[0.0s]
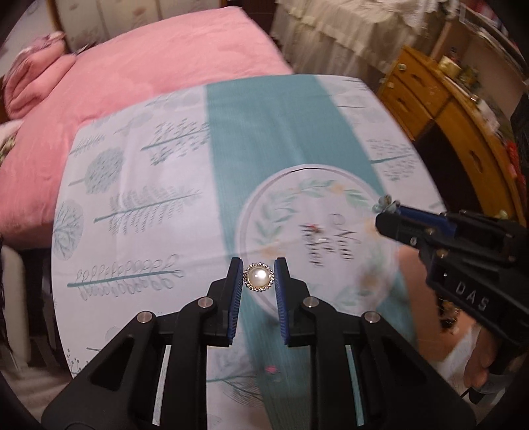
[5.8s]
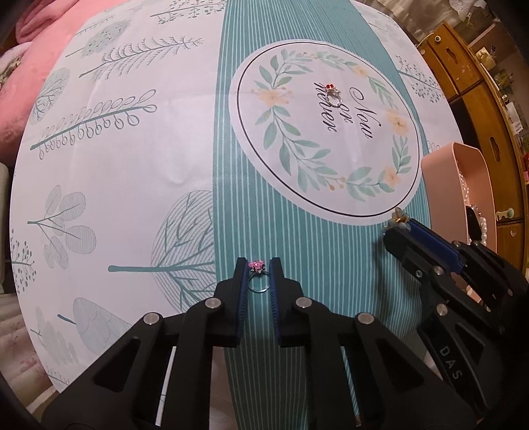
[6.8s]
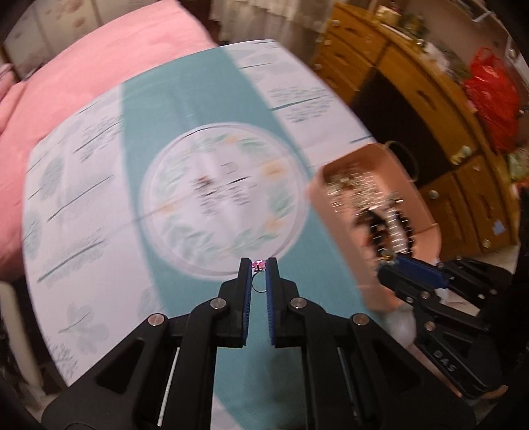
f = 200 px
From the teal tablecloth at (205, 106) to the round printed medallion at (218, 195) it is 153 mm.
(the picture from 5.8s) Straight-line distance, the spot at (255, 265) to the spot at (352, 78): 204 mm.
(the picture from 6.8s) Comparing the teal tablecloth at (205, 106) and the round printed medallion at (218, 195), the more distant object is the teal tablecloth.
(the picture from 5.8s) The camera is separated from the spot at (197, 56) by 148 mm.
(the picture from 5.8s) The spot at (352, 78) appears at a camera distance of 165 mm.
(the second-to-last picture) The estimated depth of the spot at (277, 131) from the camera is 146 mm.
